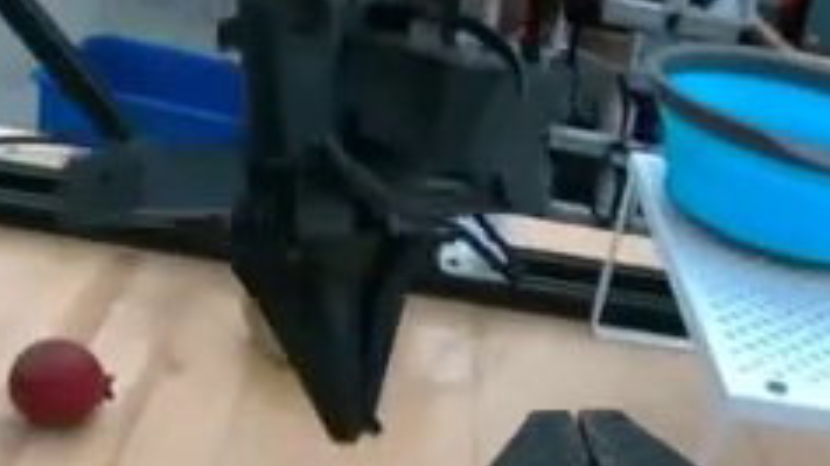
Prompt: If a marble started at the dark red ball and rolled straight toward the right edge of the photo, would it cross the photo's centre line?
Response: Yes.

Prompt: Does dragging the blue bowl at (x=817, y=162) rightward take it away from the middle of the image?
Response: Yes.

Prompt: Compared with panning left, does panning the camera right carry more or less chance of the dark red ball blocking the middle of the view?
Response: Less.

